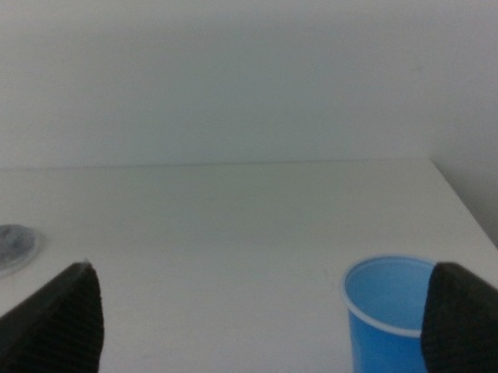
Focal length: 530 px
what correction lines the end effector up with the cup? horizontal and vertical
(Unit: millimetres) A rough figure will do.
right 88 / down 122
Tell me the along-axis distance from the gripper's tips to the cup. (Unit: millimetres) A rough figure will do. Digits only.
171
